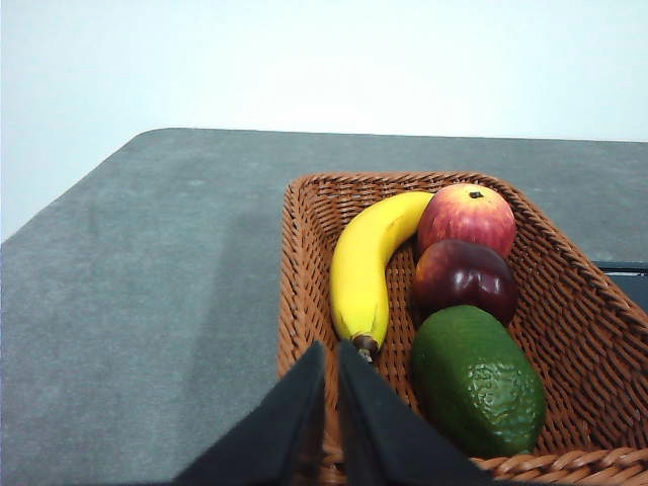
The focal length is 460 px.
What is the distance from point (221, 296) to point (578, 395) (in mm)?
248

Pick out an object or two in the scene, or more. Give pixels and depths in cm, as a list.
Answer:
- dark purple fruit [467, 277]: 27.9 cm
- red-orange fruit [469, 218]: 32.4 cm
- banana [367, 269]: 29.8 cm
- avocado [475, 380]: 21.4 cm

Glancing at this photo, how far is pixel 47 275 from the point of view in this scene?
372mm

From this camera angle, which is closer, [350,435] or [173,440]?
[350,435]

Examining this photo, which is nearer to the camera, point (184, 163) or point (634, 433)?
point (634, 433)

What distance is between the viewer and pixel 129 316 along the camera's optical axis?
332mm

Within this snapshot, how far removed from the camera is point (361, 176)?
1.328ft

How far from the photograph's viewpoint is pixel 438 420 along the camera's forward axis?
0.228 meters

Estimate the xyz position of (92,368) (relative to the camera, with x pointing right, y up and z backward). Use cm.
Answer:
(-14.9, -7.8, -28.8)

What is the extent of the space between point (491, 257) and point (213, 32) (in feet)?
1.788

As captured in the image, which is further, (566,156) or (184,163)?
(566,156)

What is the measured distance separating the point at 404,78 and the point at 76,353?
22.46 inches

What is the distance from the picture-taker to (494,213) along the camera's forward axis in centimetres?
32.9

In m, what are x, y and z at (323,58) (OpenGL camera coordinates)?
(-0.012, 0.270, -0.671)

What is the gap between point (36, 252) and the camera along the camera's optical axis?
40.1cm

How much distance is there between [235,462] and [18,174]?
817 millimetres

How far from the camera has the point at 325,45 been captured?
0.662 meters

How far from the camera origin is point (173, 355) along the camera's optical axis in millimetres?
300
